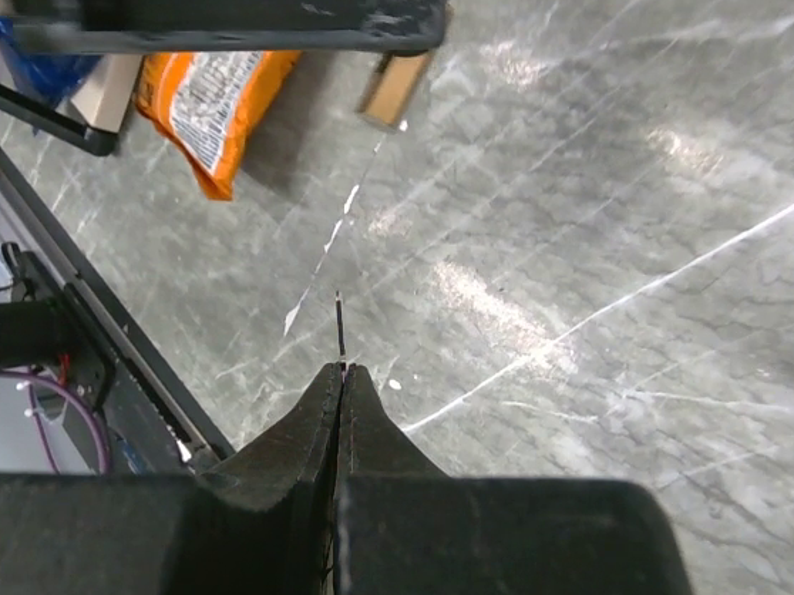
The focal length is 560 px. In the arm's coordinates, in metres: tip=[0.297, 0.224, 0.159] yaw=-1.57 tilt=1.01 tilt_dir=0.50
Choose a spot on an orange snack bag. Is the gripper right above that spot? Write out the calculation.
Orange snack bag: pixel (204, 98)
Spot straight below the gripper: (544, 338)
Error right in the image ≈ -0.194 m
Error up in the image ≈ 0.140 m
Image right, in the arm's axes = (cos(yaw), sin(yaw)) = (cos(-1.57), sin(-1.57)) = (0.001, -1.000)
Image up, in the arm's axes = (-sin(yaw), cos(yaw)) = (1.000, 0.001)
Move = error right · image right + error up · image up = -0.194 · (0.001, -1.000) + 0.140 · (1.000, 0.001) = (0.140, 0.194) m
Target = tip + move = (0.297, 0.224) + (0.140, 0.194) = (0.437, 0.418) m
Length of the move = √(0.140² + 0.194²) = 0.239 m
Lined up (within 0.02 m)? 0.239 ≥ 0.02, so no
